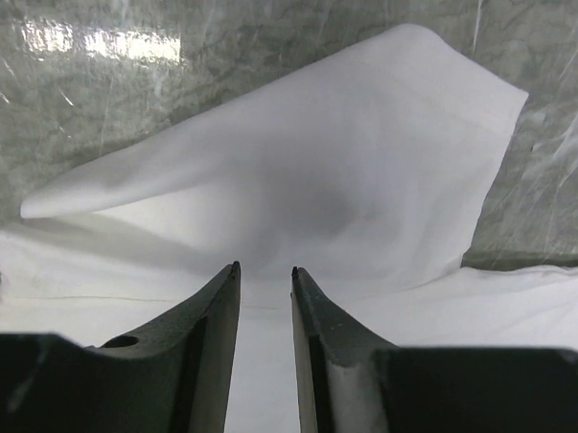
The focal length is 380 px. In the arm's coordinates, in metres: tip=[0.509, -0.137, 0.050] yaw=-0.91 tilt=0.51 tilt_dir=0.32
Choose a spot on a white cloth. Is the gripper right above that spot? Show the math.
White cloth: pixel (351, 171)
Spot straight below the gripper: (256, 241)
Offset right in the picture: about 0.043 m
Offset up in the picture: about 0.032 m
Picture right, in the arm's axes = (cos(yaw), sin(yaw)) = (cos(-0.91), sin(-0.91)) = (0.614, -0.790)
Picture up, in the arm's axes = (-sin(yaw), cos(yaw)) = (0.790, 0.614)
Move = offset right * picture right + offset up * picture up = 0.043 * (0.614, -0.790) + 0.032 * (0.790, 0.614) = (0.052, -0.014) m
New position = tip + move = (0.509, -0.137) + (0.052, -0.014) = (0.561, -0.151) m
Length of the move = sqrt(0.052^2 + (-0.014)^2) = 0.054 m
Lined up (within 0.02 m)? 0.054 >= 0.02, so no
